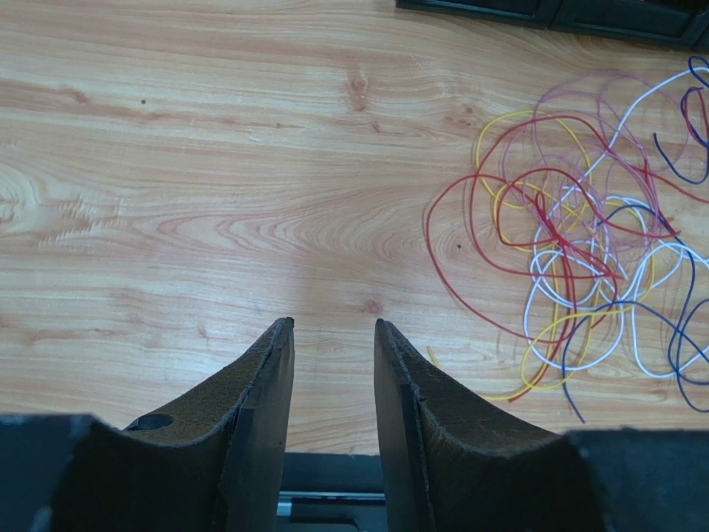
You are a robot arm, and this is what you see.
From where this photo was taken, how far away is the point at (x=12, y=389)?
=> 33.7 centimeters
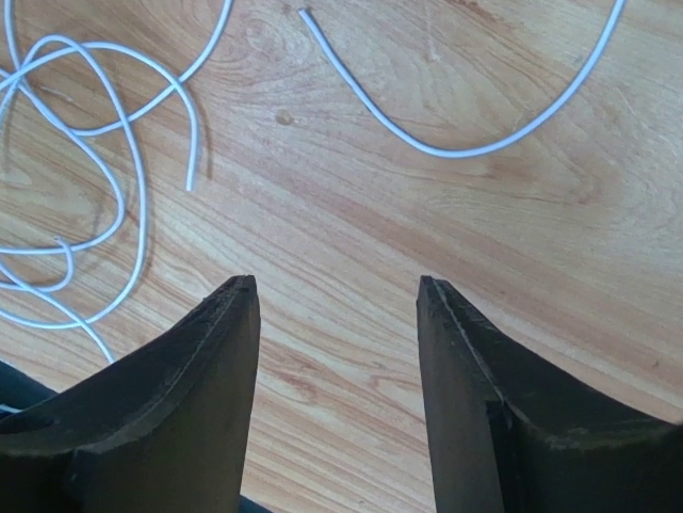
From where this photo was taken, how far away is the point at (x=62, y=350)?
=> 27.4 centimeters
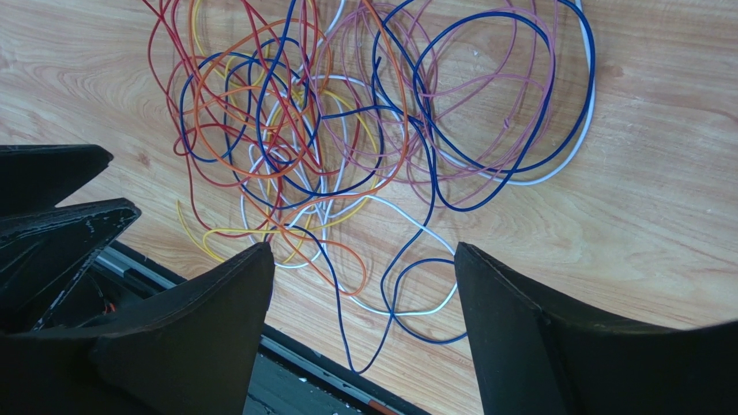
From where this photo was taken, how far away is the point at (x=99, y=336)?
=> 5.4 centimeters
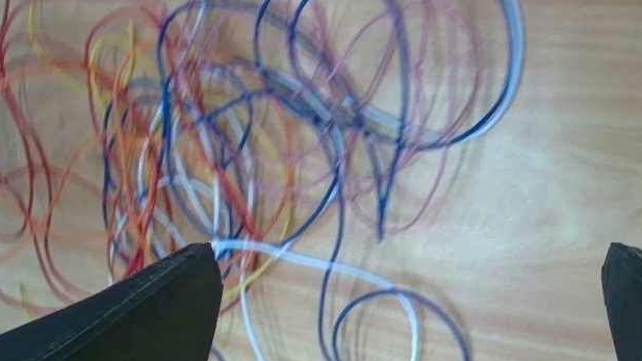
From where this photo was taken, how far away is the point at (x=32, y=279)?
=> 42.6 centimeters
